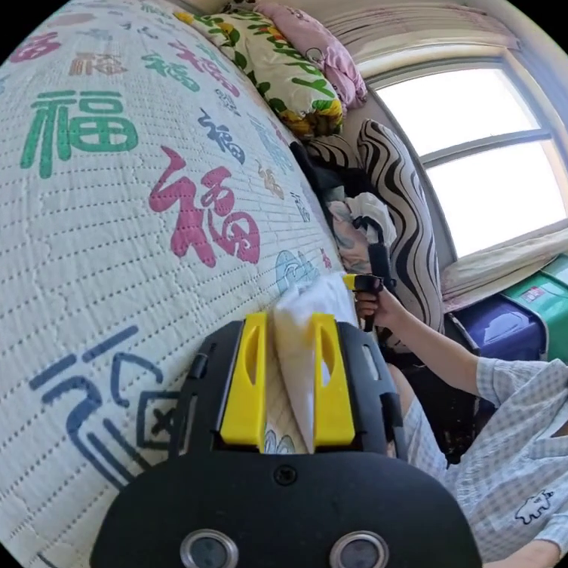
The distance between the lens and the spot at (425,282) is 0.581 m.
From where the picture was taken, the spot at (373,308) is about 0.417 m away.
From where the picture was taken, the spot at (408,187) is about 0.634 m away.
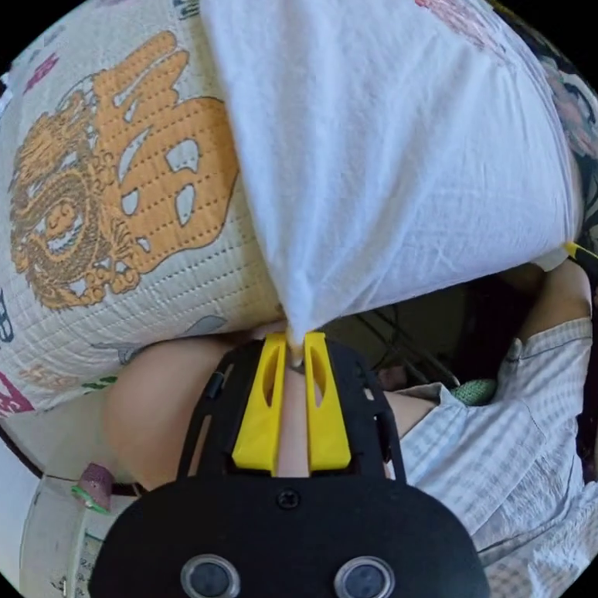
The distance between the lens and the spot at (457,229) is 0.136 m.
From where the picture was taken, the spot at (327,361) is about 0.095 m away.
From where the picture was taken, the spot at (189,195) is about 0.096 m away.
